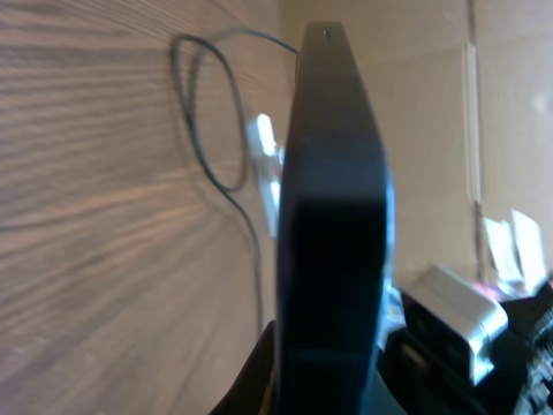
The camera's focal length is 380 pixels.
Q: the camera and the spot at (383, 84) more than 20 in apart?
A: yes
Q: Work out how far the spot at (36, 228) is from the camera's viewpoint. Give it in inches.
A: around 8.2 in
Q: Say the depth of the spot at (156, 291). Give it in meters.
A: around 0.312 m
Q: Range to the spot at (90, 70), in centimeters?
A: around 26.2 cm
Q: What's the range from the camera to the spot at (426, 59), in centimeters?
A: around 87.6 cm
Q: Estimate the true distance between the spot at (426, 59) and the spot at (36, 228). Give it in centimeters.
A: around 90.5 cm
